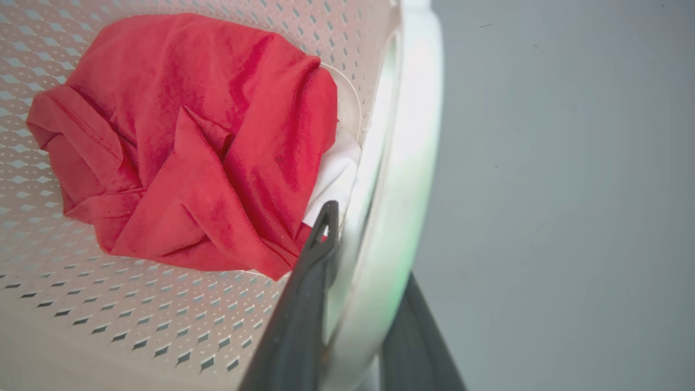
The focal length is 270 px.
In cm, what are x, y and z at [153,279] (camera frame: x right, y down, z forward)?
(-14.9, 6.8, 20.3)

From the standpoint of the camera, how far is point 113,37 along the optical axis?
0.221 metres

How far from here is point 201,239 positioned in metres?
0.204

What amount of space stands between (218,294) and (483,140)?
0.370 m

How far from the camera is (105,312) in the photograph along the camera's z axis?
17.4 cm

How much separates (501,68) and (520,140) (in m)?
0.107

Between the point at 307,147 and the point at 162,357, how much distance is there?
0.169 m

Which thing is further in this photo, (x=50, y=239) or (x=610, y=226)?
(x=610, y=226)

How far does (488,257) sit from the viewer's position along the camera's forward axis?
1.183 feet

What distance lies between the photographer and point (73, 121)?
21.3cm

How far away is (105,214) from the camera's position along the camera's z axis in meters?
0.208

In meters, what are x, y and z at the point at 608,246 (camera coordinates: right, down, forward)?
(0.369, 0.077, 0.363)

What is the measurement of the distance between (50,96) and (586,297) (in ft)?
2.101

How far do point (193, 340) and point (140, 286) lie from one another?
0.216 feet

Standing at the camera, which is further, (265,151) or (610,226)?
(610,226)

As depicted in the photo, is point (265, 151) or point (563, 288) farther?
point (563, 288)

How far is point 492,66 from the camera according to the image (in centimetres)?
37.9

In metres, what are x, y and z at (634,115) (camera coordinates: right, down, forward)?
(0.419, -0.111, 0.370)

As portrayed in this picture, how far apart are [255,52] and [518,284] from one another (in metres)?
0.410

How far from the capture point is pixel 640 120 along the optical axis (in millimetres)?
370

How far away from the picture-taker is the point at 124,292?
189 mm
